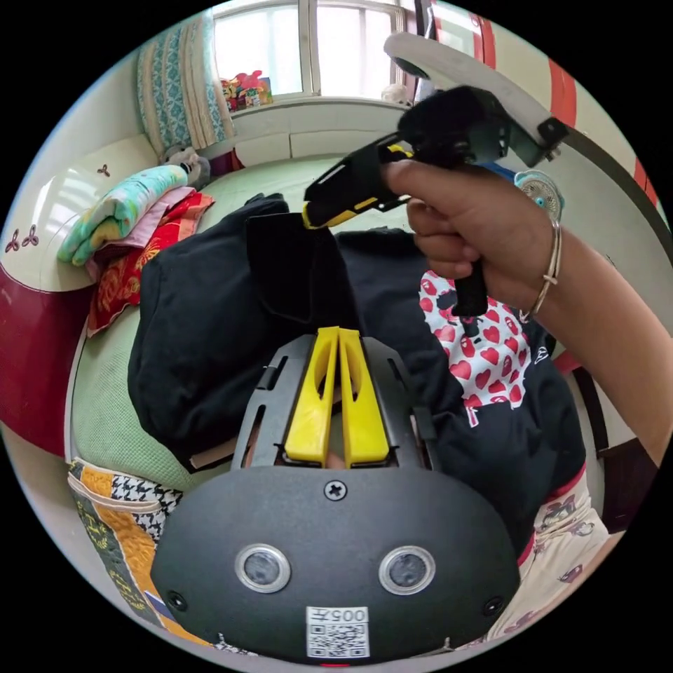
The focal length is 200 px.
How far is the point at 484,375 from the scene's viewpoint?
0.30 meters

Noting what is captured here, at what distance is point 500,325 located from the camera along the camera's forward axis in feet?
1.11

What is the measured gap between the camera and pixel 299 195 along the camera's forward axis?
629mm

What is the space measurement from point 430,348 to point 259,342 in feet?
0.90

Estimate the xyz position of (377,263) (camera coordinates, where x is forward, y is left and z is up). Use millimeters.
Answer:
(410, -81, 171)

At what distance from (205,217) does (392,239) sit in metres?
0.78

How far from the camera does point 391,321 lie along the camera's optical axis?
0.35 m

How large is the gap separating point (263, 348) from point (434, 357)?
27.2 cm

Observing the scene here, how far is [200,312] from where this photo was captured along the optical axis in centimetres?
20.2

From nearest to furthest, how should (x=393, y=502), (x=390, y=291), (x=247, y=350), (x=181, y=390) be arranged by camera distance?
(x=393, y=502) < (x=181, y=390) < (x=247, y=350) < (x=390, y=291)

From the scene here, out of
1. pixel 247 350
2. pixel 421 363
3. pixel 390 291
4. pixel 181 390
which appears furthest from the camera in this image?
pixel 390 291

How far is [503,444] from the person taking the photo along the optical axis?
0.23 metres

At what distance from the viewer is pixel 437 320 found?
352 millimetres

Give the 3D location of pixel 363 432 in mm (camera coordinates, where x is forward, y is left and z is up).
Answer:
(70, -9, -34)

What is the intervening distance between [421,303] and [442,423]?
0.23 metres

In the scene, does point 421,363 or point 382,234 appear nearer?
point 421,363

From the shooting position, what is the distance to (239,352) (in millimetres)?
210

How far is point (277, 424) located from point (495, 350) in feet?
1.33

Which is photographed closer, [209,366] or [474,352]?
[209,366]

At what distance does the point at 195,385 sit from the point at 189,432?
0.05 metres

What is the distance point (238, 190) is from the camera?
0.74 metres

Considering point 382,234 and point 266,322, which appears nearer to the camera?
point 266,322

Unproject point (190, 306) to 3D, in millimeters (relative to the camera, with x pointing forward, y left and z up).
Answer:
(201, 186, 45)
